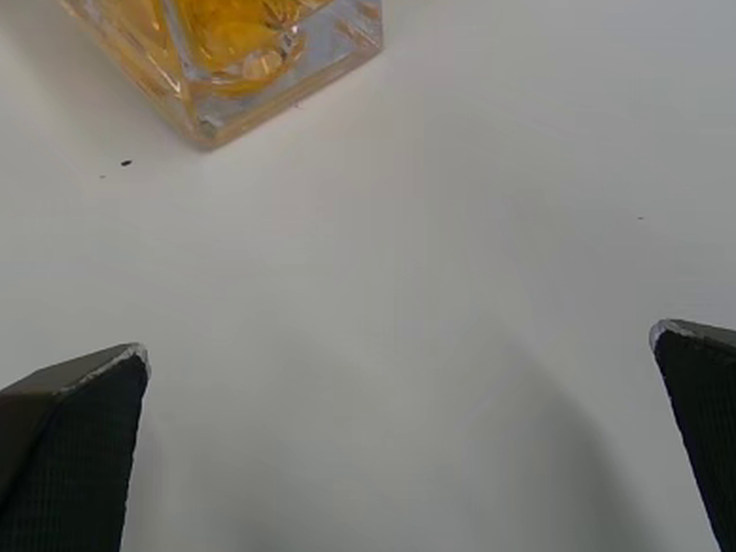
Looking through the camera, pixel (243, 513) is about 0.114 meters away.
Relative to the camera, pixel (587, 547) sits at a depth of 0.110 meters.
Seen from the camera, pixel (396, 78) lies at a depth of 0.171 meters.
Of pixel (205, 159) and pixel (35, 471), the camera is farther from pixel (205, 159).
From where the picture was taken, pixel (48, 154) is about 0.162 meters away.
The estimated depth of pixel (252, 133) from the camera is 0.163 meters.
